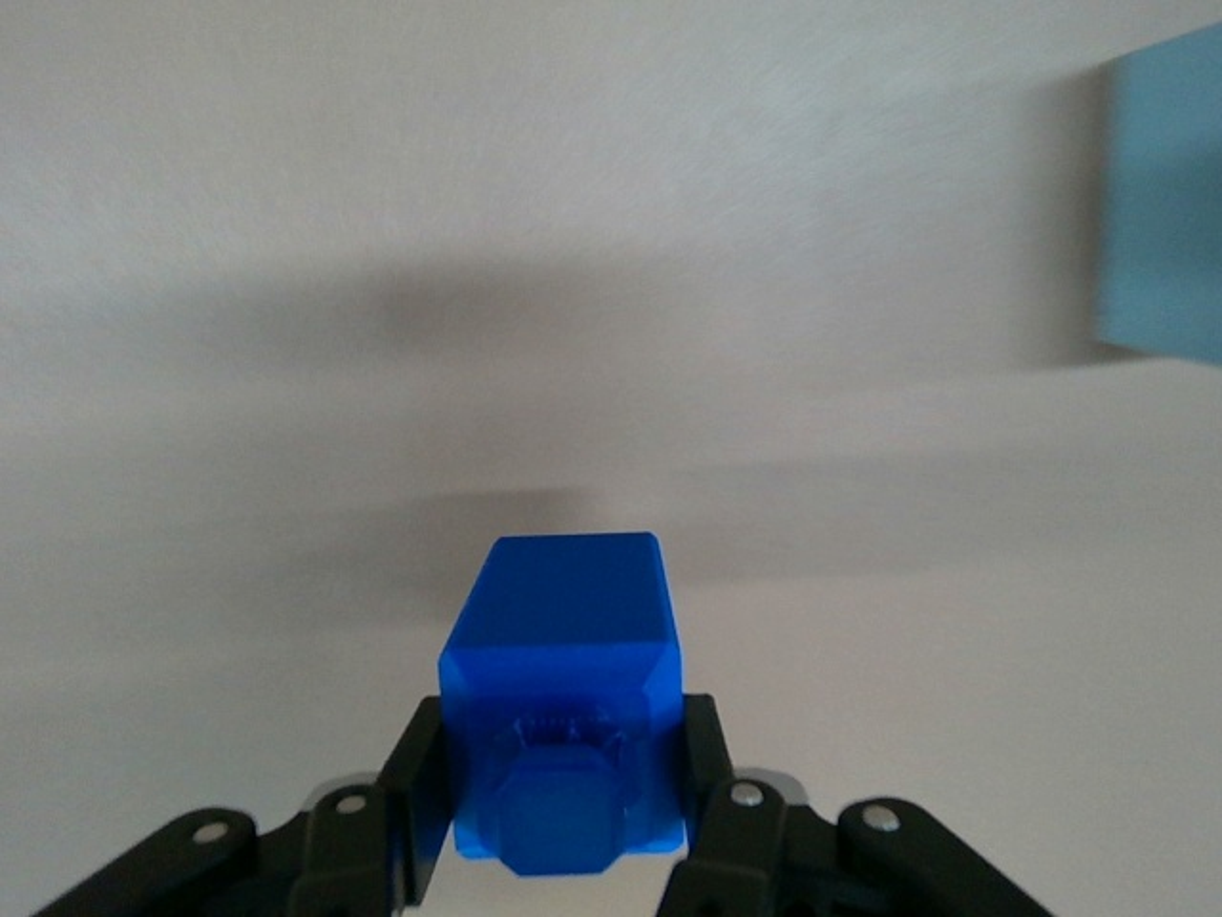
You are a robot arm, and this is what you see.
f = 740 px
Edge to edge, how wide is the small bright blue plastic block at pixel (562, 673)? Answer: To grasp the small bright blue plastic block at pixel (562, 673), the gripper must open about 46 mm.
